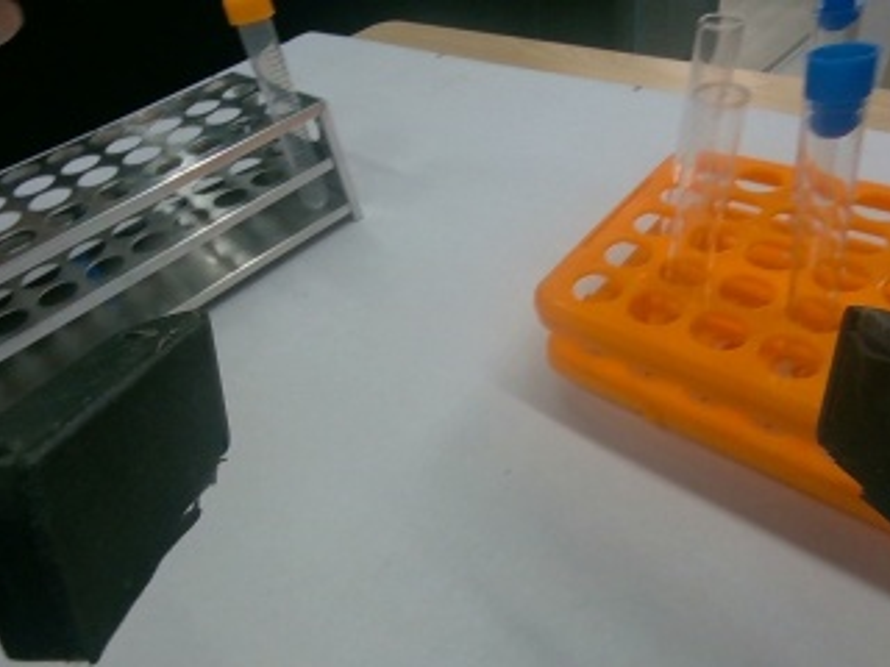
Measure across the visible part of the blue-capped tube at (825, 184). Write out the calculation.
True span ≈ 1.5 cm
Endpoints: (798, 183), (856, 187)
Apparent span = √((856 − 798)² + (187 − 183)²) = 58 px
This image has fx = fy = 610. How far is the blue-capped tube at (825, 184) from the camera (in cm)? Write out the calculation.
Depth = focal length × true span ÷ apparent span = 610 × 1.5 ÷ 58 = 15.8 cm
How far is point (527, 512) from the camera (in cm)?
21.1
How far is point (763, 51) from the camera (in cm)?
205.9
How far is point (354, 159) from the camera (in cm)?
42.0
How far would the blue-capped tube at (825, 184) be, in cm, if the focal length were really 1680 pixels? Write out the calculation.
Depth = focal length × true span ÷ apparent span = 1680 × 1.5 ÷ 58 = 43.4 cm
